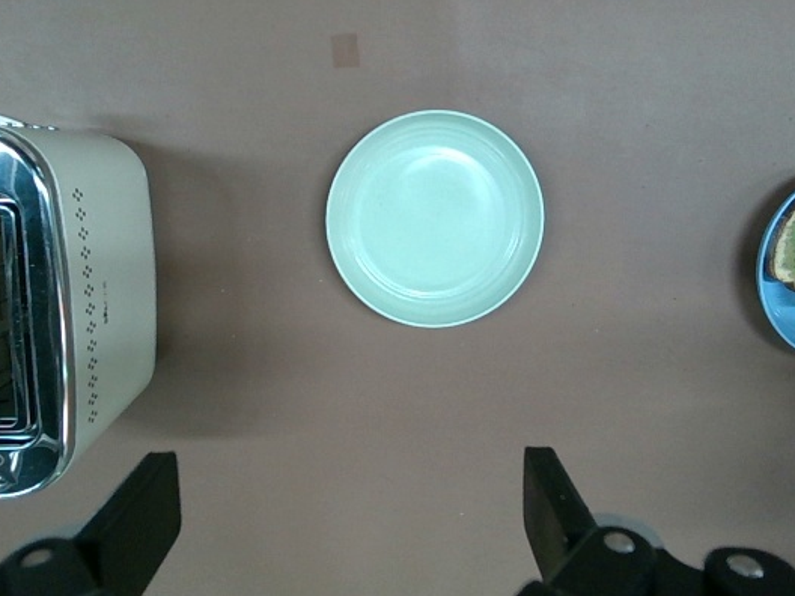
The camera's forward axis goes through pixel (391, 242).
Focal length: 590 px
Q1. the fingertips are the origin. camera axes are x forward, y left, z up. where is the toaster, in cm?
A1. (19.5, 21.4, 5.0)

